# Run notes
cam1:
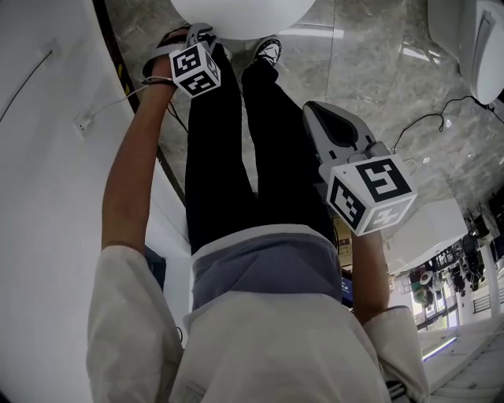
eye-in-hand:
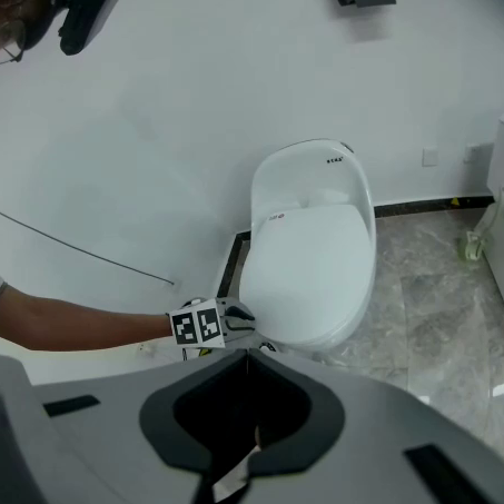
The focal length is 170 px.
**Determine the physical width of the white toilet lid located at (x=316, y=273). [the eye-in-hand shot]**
~38.2cm

